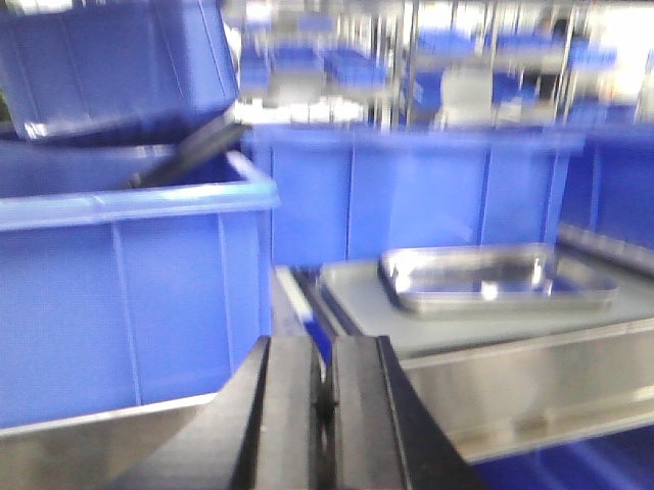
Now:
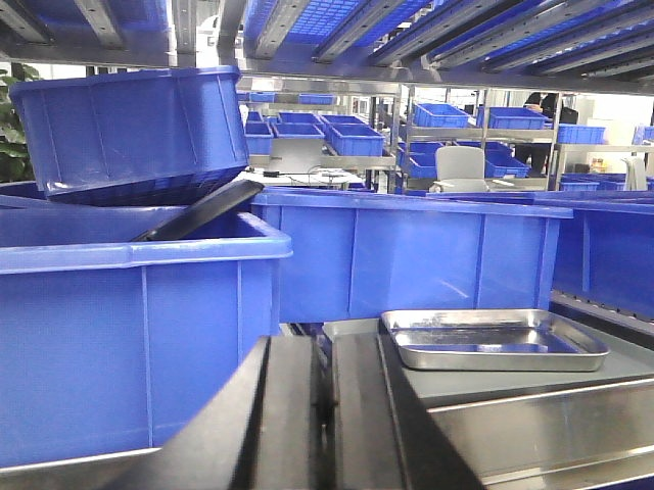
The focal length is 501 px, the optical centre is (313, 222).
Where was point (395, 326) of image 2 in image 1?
[395, 272]
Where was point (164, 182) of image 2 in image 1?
[150, 119]
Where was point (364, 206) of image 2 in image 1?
[361, 143]
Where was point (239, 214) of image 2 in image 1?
[227, 154]
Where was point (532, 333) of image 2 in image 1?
[537, 271]
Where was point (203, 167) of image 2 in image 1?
[190, 102]
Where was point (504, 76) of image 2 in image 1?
out of view
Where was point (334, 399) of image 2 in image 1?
on the gripper
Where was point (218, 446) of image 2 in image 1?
on the gripper
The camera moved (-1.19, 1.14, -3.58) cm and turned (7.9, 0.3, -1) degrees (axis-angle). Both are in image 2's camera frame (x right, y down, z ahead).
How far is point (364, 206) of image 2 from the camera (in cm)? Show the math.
Same point in image 1: (361, 143)
Lens distortion: small
With the camera's turn undone = (361, 143) rotated by (-7.9, -0.3, 1) degrees = (359, 214)
Shift in y = 214 − 206 = 8 px, too small to triangulate
Estimated depth ≈ 66.6 cm
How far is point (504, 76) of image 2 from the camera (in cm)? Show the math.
Same point in image 1: out of view, so can't triangulate
Estimated depth ≈ 124.5 cm
